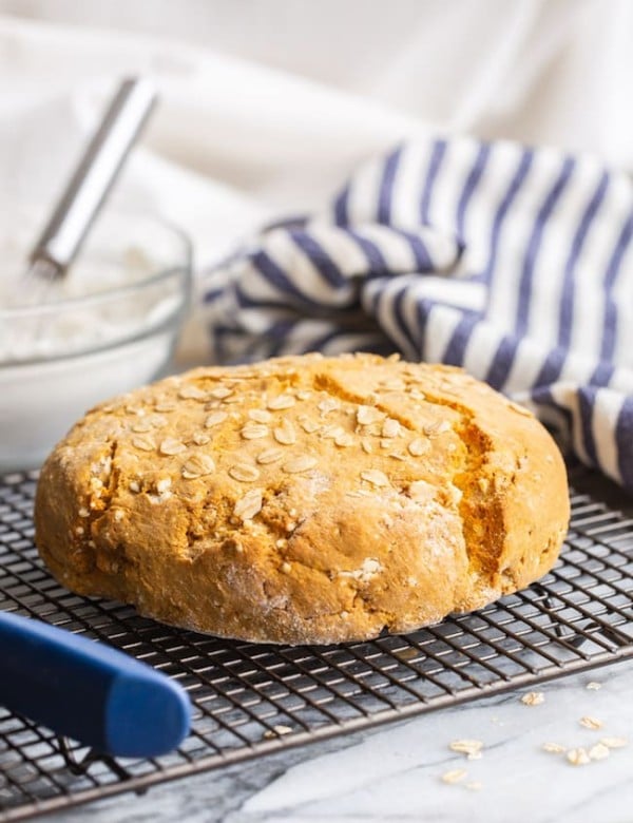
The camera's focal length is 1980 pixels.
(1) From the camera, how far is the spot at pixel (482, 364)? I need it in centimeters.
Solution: The spot at pixel (482, 364) lies at roughly 91.8 cm from the camera.
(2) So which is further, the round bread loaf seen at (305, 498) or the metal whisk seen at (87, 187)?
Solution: Between the round bread loaf seen at (305, 498) and the metal whisk seen at (87, 187), the object deeper in the scene is the metal whisk.
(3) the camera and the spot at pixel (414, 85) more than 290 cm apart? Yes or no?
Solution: no
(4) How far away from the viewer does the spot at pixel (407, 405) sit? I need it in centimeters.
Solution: From the lens, the spot at pixel (407, 405) is about 76.6 cm away.
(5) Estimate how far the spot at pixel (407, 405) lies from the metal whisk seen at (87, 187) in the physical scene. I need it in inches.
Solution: The straight-line distance between the metal whisk seen at (87, 187) and the spot at pixel (407, 405) is 10.2 in.
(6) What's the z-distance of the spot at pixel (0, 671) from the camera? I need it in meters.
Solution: Looking through the camera, the spot at pixel (0, 671) is about 0.653 m away.
